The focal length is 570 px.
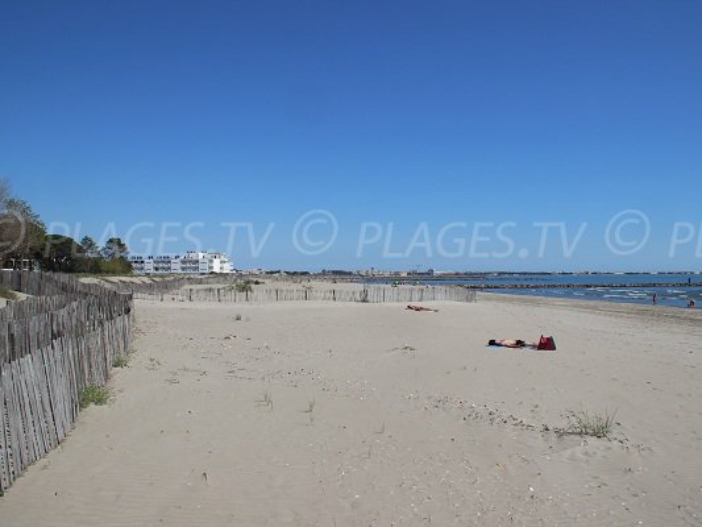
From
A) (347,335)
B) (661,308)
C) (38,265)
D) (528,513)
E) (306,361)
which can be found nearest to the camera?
(528,513)

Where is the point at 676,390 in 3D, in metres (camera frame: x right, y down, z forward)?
(6.39, 2.50, 11.11)

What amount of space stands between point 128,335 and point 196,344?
2586mm

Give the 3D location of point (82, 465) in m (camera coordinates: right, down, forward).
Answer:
(-2.86, 2.16, 6.05)

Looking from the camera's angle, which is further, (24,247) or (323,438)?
(24,247)

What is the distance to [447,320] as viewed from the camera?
25859 mm

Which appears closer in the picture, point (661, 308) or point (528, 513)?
point (528, 513)

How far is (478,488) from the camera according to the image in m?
5.89

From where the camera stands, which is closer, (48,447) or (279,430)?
(48,447)

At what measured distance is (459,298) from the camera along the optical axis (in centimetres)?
4766

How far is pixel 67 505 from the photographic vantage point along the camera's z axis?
514 centimetres

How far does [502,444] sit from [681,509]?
2140mm

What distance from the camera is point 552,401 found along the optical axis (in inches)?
391

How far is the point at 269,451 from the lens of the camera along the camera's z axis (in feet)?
22.3

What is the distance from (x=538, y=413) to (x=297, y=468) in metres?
4.56

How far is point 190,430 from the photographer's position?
7.45 m

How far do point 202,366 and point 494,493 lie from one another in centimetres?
797

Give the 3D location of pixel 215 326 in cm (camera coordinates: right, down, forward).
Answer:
(-520, 240, 2172)

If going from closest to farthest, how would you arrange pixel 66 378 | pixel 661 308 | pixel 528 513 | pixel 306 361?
pixel 528 513 → pixel 66 378 → pixel 306 361 → pixel 661 308

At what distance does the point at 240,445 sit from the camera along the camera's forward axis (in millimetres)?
6918

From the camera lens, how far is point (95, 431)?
7.20 meters

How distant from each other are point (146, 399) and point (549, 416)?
6309mm

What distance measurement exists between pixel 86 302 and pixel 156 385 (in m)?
3.64
